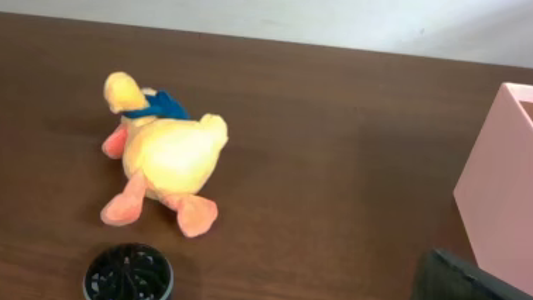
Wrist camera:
[request] If the gripper moves 16cm straight forward, do its fingertips overshoot the position level with the yellow plush duck? Reply YES or NO.
[reply] NO.
[request] Would the small black round toy need to be nudged right or left to be horizontally centred in the image?
[reply] Right.
[request] Should the robot move its gripper left or right to get away from the yellow plush duck?
[reply] Right.
[request] Can you tell me whether the gripper should move up or down in the image to get closer to the small black round toy?
[reply] Down.
[request] Say the robot moves its gripper 30cm forward in the direction it's pointing. Would the fingertips end up past where they'd be level with the small black round toy? Reply YES or NO.
[reply] YES.
